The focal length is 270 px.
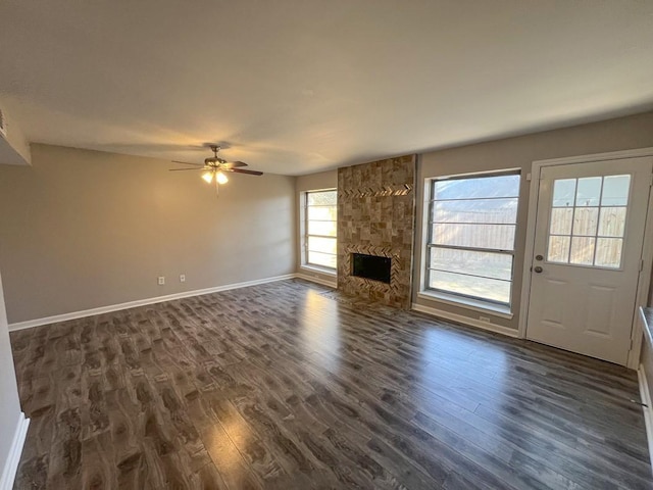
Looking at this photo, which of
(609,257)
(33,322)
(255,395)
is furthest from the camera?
(33,322)

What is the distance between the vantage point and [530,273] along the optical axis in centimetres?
332

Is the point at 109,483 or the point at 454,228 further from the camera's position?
the point at 454,228

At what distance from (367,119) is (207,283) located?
4.39 m

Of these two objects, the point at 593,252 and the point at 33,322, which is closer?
the point at 593,252

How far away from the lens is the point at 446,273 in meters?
4.28

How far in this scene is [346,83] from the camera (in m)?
2.04

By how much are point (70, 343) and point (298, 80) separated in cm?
402

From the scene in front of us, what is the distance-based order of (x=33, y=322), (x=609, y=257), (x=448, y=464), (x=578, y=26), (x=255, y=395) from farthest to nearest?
(x=33, y=322) → (x=609, y=257) → (x=255, y=395) → (x=448, y=464) → (x=578, y=26)

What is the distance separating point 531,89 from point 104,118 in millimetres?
3888

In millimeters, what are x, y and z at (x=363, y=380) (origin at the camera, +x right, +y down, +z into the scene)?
(355, 1289, 2564)

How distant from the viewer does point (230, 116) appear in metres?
2.68

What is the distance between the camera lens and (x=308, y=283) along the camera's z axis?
6.29 meters

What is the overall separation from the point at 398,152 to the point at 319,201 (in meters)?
2.59

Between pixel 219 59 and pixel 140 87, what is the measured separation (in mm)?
824

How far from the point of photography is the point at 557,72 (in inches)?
73.3

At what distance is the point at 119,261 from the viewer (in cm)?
441

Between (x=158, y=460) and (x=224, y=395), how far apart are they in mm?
676

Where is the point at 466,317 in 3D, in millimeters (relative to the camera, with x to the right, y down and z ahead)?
(2018, 1049, 3869)

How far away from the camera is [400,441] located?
73.7 inches

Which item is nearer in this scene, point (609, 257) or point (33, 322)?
point (609, 257)

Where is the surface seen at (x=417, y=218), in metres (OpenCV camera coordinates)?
(1.48, -0.42, 4.35)

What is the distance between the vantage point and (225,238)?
18.4ft
